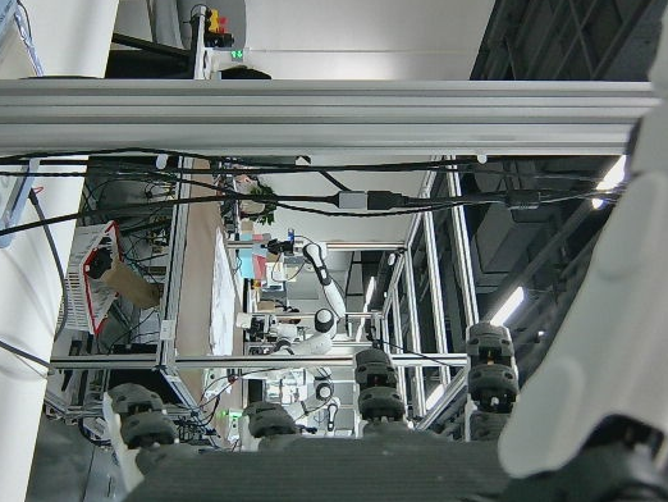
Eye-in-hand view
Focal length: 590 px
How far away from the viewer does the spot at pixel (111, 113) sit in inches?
19.1 in.

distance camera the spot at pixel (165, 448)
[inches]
6.9 in.

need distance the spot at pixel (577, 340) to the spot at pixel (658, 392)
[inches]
0.4 in.

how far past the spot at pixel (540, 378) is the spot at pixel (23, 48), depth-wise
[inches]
29.4 in.

